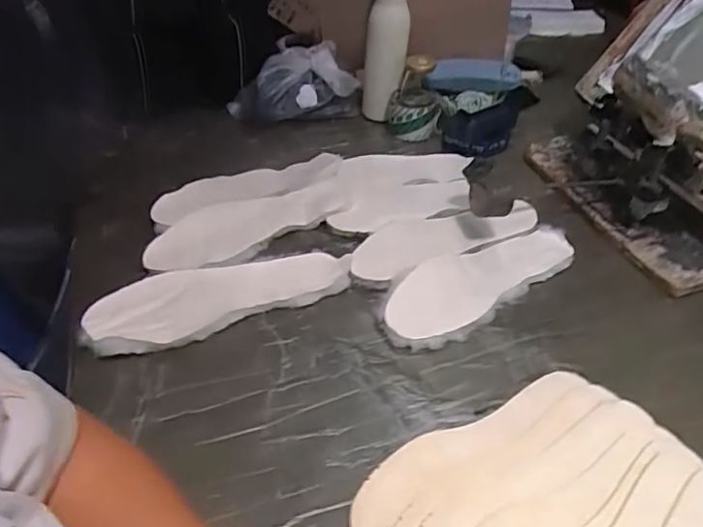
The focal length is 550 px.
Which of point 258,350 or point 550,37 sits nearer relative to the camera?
point 258,350

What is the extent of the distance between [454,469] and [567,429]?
0.372ft

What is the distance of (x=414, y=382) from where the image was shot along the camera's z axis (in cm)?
55.1

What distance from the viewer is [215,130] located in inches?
41.34

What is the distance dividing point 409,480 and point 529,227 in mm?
389

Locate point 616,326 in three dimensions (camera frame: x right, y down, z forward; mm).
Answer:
(289, 69, 596)

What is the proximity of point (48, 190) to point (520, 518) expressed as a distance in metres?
0.742

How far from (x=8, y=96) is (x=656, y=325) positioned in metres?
0.854

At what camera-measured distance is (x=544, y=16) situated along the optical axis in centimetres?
132.3

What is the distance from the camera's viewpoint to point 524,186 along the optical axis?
806 mm

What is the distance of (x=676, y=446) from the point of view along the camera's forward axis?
1.577 ft

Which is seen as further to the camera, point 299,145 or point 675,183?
point 299,145

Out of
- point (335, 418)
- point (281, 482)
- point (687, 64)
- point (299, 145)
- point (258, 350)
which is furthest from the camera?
point (299, 145)

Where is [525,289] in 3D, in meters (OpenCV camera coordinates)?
(0.204, 0.030, 0.643)

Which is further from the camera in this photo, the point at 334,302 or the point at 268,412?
the point at 334,302

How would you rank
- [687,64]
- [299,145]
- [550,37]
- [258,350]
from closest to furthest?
[258,350] → [687,64] → [299,145] → [550,37]

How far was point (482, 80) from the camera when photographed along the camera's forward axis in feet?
2.981

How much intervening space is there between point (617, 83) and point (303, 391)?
52.2cm

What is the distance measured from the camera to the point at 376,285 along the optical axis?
64.3 cm

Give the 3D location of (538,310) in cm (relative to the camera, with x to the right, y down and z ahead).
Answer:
(21.3, 5.4, 62.2)

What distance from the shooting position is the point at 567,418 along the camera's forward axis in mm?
503

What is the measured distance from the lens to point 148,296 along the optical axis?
0.625m

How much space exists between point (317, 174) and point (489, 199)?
24.7 centimetres
